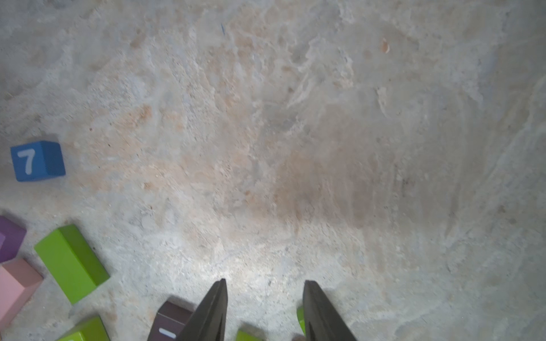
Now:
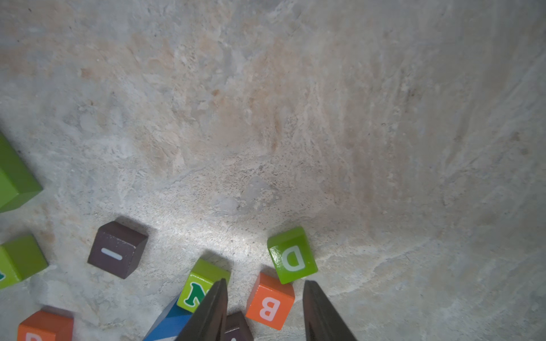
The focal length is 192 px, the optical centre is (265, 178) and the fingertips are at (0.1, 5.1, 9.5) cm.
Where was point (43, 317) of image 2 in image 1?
out of view
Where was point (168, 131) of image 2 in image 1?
[210, 224]
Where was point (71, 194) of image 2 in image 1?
[132, 280]
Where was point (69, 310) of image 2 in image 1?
out of view
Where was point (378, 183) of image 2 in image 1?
[388, 256]
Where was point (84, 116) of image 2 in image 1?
[145, 218]
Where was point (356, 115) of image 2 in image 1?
[362, 202]
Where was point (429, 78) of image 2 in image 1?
[418, 168]
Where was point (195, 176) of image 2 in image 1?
[233, 259]
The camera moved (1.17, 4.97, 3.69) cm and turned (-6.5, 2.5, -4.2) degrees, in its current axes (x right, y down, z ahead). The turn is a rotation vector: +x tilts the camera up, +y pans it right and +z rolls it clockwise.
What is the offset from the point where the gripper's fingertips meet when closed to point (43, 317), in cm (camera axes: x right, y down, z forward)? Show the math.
Match in image 1: out of view, so can't triangulate
Depth by eye ≈ 16.1 cm
Right of the camera ≈ -18.8 cm
Down from the camera ≈ 10.9 cm
From the fingertips = (right, down, depth) − fingertips = (-18.8, 10.9, 16.1) − (0.1, 5.1, 9.5) = (-18.9, 5.8, 6.6) cm
If I closed now, would that point be between the fingertips? no
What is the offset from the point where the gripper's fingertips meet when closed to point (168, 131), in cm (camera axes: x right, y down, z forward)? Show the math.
Match in image 1: (210, 224)
Lens distortion: small, but non-square pixels can throw off triangulation
Depth by eye ≈ 14.5 cm
Right of the camera ≈ -7.3 cm
Down from the camera ≈ -3.4 cm
From the fingertips = (right, down, depth) − fingertips = (-7.3, -3.4, 14.5) − (0.1, 5.1, 9.5) = (-7.4, -8.5, 5.0) cm
If I closed now, would that point be between the fingertips? no
